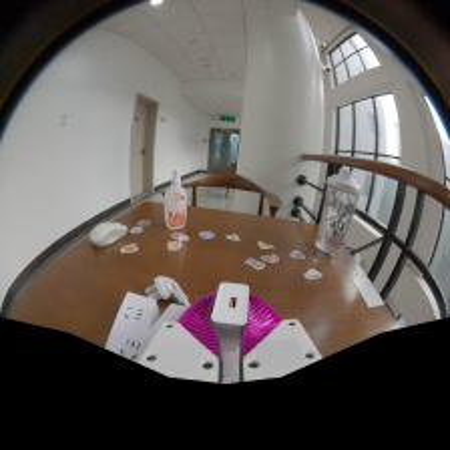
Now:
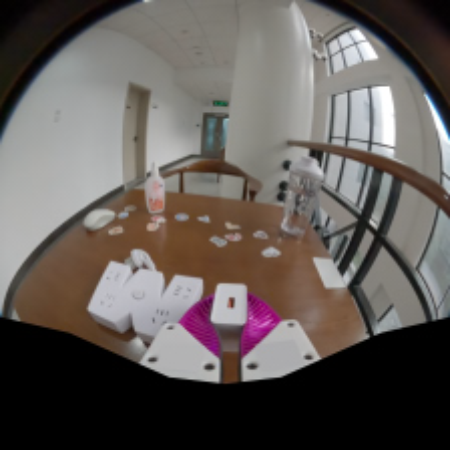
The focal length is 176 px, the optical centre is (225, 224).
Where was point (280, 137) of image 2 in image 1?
[293, 151]
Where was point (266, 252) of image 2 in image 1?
[308, 274]
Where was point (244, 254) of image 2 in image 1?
[286, 277]
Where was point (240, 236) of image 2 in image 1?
[277, 257]
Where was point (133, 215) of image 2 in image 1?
[149, 231]
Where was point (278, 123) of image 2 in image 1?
[292, 137]
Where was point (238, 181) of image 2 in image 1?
[253, 197]
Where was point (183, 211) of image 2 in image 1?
[208, 229]
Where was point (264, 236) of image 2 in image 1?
[300, 256]
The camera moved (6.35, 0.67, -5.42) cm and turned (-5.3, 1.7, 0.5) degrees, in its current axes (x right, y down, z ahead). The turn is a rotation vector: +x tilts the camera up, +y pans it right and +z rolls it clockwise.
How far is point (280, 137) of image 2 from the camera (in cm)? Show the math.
In image 1: (293, 151)
Lens distortion: too large to triangulate
Depth by eye ≈ 125.7 cm
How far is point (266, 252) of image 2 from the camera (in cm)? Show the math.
In image 1: (308, 274)
Lens distortion: too large to triangulate
Depth by eye ≈ 37.5 cm
